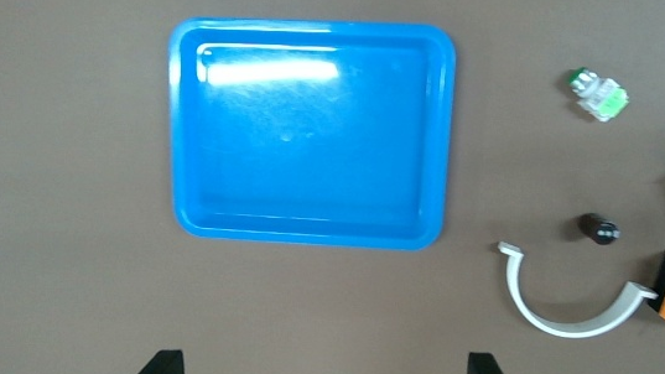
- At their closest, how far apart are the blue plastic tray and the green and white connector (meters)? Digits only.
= 0.132
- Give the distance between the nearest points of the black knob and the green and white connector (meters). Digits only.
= 0.110
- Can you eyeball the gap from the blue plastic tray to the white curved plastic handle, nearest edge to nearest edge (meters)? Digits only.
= 0.074
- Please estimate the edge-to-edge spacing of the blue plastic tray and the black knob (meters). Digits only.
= 0.168
